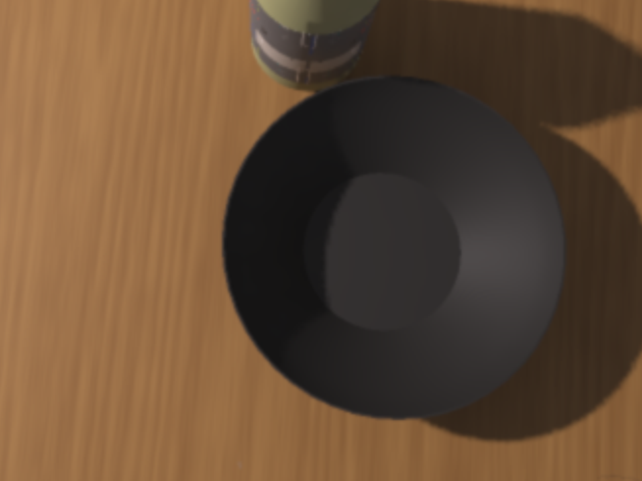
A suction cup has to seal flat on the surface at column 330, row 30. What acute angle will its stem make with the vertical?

89 degrees.

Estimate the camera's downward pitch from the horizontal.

83 degrees.

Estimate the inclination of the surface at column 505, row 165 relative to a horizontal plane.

50 degrees.

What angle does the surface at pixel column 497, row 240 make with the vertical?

44 degrees.

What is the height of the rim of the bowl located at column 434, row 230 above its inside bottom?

0.045 m.

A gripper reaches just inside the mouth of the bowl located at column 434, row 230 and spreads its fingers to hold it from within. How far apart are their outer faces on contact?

0.162 m.

